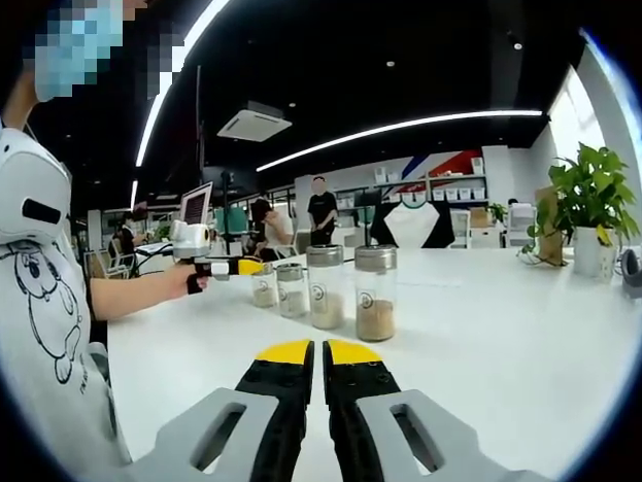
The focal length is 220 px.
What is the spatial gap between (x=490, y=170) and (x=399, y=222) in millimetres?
4319

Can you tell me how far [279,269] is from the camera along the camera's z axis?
1.161 feet

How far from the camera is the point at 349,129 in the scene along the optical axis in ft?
12.95

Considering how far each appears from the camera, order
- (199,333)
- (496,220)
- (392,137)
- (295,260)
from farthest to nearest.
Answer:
(392,137) > (496,220) > (295,260) > (199,333)

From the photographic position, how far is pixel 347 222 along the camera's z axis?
543.6 centimetres

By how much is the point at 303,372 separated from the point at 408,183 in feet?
17.85

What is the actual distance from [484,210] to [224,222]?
3115 mm

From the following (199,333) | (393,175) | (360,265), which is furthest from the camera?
(393,175)

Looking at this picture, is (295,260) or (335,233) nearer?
(295,260)

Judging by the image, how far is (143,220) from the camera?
3354 mm

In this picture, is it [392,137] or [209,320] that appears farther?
[392,137]

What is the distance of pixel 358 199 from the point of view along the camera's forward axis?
4181mm

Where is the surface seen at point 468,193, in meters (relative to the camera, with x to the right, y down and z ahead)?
(3.220, -1.048, 3.890)

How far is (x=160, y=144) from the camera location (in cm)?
298.8

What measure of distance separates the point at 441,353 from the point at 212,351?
0.29m

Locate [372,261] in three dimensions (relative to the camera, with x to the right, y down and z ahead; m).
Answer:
(0.060, 0.023, 0.248)

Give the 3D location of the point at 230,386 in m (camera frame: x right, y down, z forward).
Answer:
(-0.093, 0.151, 0.174)

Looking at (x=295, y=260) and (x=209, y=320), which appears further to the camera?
(x=295, y=260)

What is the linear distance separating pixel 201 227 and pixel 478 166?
17.179 feet

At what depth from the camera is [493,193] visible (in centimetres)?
352.9

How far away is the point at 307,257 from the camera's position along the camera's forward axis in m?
0.31

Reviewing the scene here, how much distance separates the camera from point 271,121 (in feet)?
9.56

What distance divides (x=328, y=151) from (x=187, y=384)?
214.24 inches
